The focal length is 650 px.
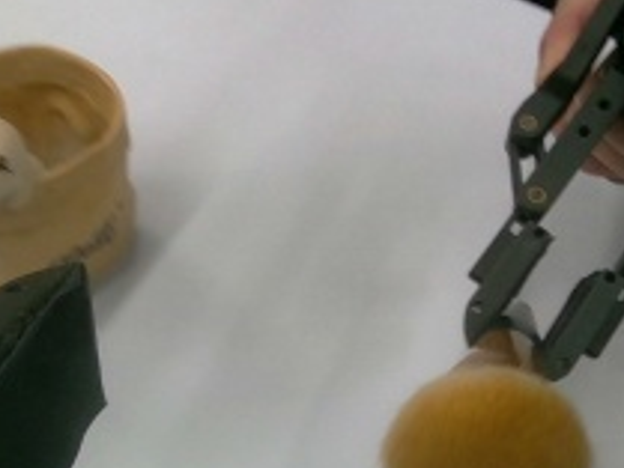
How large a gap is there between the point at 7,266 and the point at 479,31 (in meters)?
0.33

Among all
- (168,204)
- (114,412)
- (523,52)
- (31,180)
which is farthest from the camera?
(523,52)

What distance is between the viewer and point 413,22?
0.43 metres

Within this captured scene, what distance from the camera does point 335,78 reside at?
1.247 feet

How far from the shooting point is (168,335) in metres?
0.27

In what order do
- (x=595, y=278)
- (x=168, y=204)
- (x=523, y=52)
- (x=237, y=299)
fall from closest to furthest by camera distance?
(x=595, y=278) → (x=237, y=299) → (x=168, y=204) → (x=523, y=52)

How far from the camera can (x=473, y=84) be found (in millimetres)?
400

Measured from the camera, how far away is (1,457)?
68 millimetres

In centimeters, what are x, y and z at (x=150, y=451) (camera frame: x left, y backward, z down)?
(6.0, -23.9, 8.1)

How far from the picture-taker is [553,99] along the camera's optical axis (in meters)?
0.19

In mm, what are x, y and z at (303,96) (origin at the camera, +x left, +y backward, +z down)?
(5, -366, -77)

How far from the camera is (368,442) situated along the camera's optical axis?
256 millimetres

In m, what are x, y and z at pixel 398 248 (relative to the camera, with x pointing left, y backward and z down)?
(-0.042, -0.315, 0.007)

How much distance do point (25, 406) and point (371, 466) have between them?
19.9cm

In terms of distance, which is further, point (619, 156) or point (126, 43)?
point (126, 43)

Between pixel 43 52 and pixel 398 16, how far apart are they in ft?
0.83

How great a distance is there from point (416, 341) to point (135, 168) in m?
0.16

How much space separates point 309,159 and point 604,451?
0.639ft

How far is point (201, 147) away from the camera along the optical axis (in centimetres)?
33.1

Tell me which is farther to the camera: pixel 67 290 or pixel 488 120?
pixel 488 120

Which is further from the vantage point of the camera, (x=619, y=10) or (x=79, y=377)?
(x=619, y=10)

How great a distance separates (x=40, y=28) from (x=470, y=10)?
276 mm

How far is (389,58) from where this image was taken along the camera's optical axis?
40.0cm
